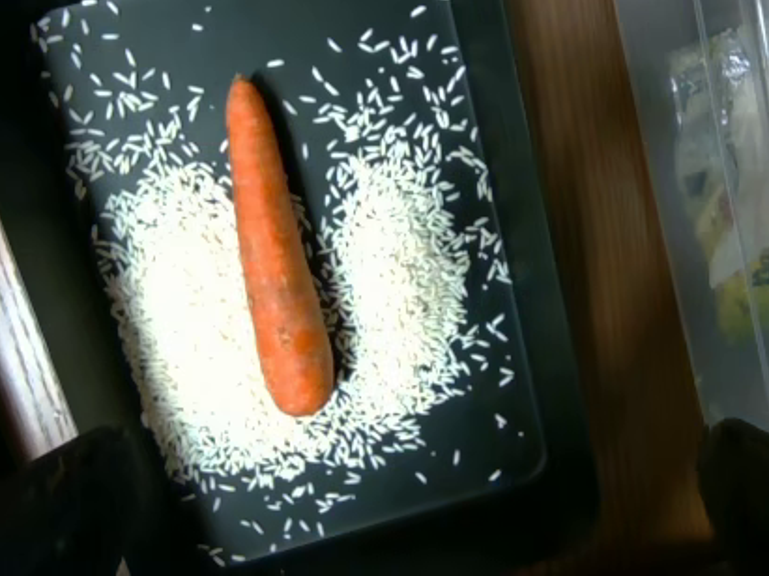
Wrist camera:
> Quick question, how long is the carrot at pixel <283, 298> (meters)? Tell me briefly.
The physical length of the carrot at pixel <283, 298> comes to roughly 0.132 m.
